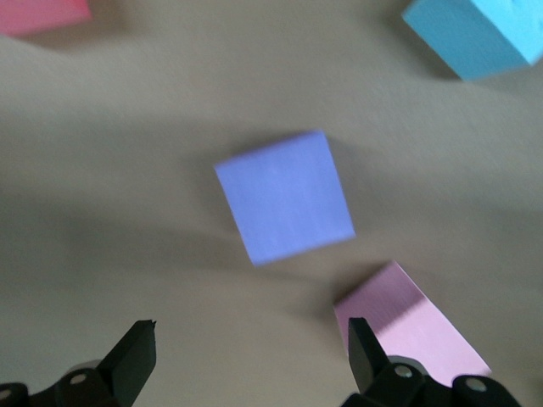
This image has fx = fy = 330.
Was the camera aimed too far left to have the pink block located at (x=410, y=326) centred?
Yes.
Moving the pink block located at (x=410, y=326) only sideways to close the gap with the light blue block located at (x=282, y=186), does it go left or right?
Left.
